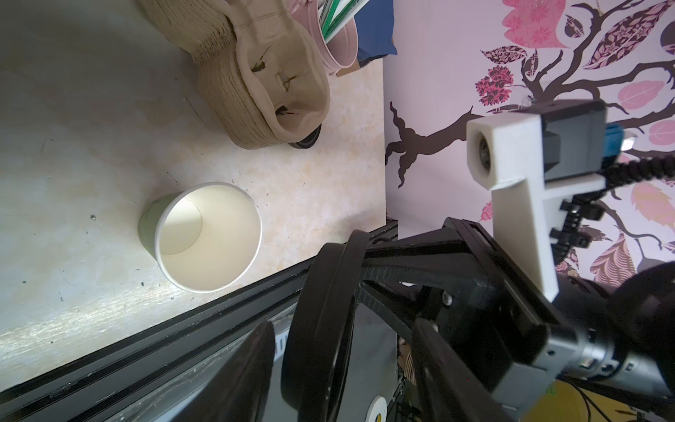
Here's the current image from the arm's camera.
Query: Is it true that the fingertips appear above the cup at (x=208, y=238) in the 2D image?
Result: No.
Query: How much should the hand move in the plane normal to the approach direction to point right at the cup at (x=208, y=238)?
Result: Move the gripper 15 cm to the left and 7 cm down.
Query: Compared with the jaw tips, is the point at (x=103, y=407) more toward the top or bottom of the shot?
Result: The point at (x=103, y=407) is nearer the bottom of the shot than the jaw tips.
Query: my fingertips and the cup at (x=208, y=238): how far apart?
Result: Around 24 cm to the cup at (x=208, y=238).
